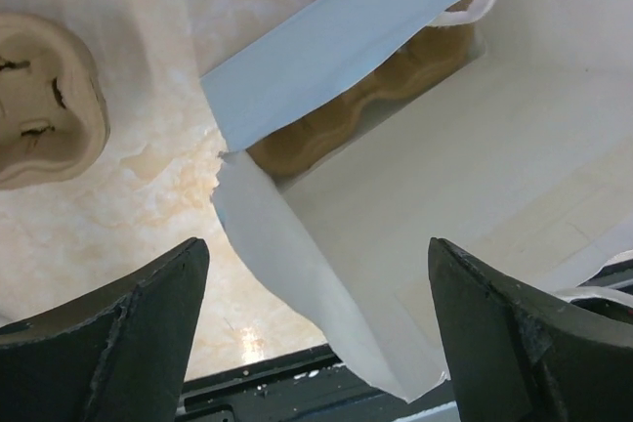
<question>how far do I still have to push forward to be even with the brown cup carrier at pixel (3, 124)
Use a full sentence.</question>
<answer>Ignoring sideways offset, the brown cup carrier at pixel (3, 124) is ahead of the fingertips along the tool axis by 147 mm.</answer>
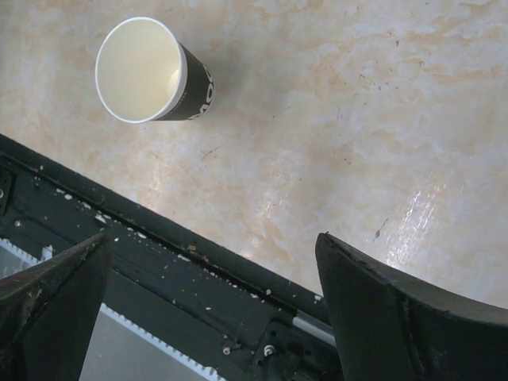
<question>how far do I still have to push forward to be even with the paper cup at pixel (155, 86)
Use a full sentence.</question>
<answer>Ignoring sideways offset, the paper cup at pixel (155, 86) is ahead of the fingertips along the tool axis by 264 mm.</answer>
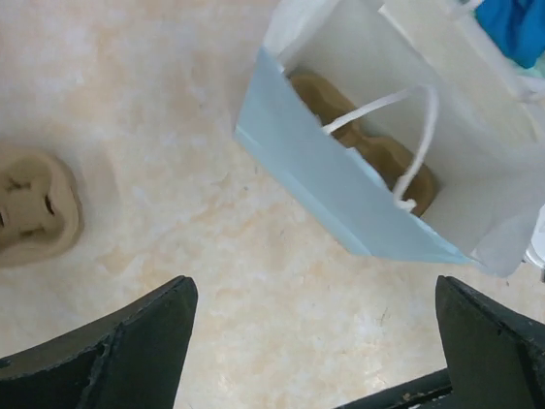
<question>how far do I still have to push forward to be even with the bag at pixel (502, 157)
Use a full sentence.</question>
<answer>Ignoring sideways offset, the bag at pixel (502, 157) is ahead of the fingertips along the tool axis by 194 mm.</answer>
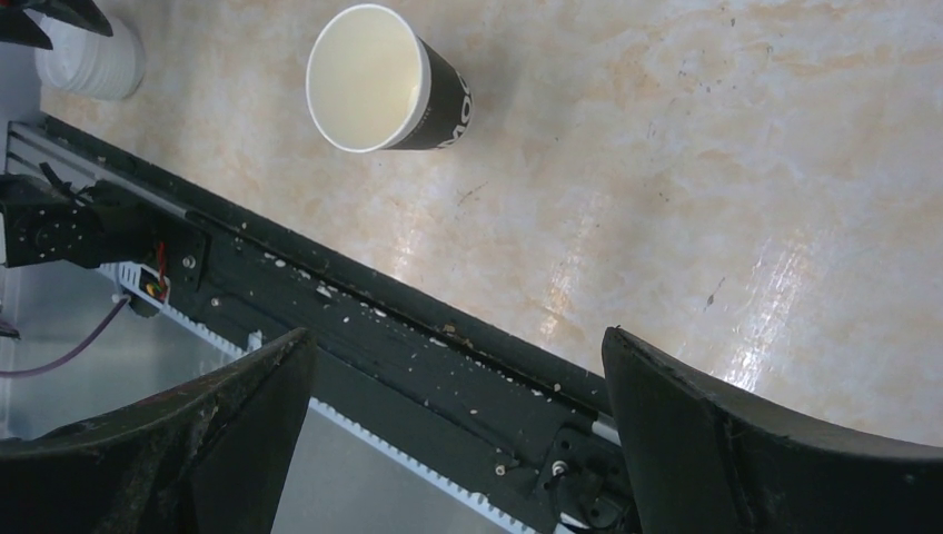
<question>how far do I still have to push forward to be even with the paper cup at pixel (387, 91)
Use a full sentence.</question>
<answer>Ignoring sideways offset, the paper cup at pixel (387, 91) is ahead of the fingertips along the tool axis by 270 mm.</answer>
